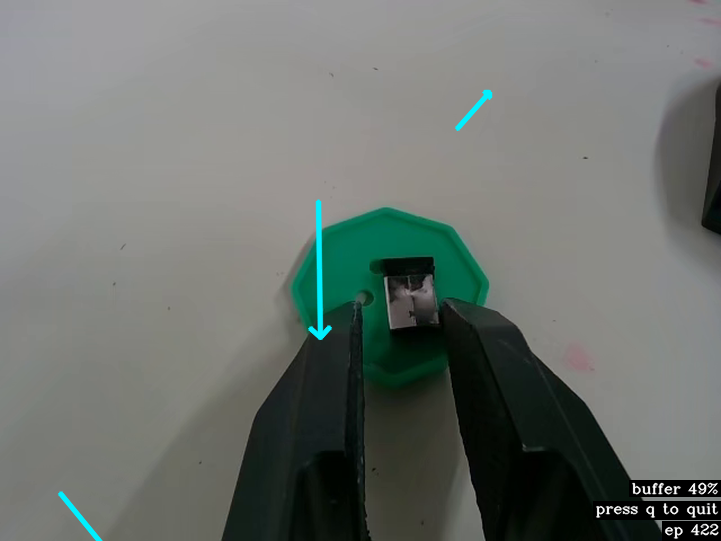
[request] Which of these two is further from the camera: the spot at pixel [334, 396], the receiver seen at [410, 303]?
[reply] I'd go with the receiver seen at [410, 303].
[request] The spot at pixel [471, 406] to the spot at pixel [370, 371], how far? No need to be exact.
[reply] Around 1 inch, point to point.
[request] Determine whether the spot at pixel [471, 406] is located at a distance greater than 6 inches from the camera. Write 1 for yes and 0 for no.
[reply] 0
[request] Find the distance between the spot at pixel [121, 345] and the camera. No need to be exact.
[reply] It's 4 inches away.
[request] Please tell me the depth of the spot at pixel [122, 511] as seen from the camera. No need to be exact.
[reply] The spot at pixel [122, 511] sits about 3 inches away.
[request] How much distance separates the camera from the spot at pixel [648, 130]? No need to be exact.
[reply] 6 inches, roughly.
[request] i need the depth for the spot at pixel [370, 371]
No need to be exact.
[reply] About 4 inches from the camera.
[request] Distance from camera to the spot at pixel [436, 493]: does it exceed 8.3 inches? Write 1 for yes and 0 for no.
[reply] 0
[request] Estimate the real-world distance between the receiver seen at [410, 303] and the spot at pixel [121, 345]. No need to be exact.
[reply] Roughly 3 inches.
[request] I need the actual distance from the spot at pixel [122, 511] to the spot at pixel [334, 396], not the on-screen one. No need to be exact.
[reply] 2 inches or so.
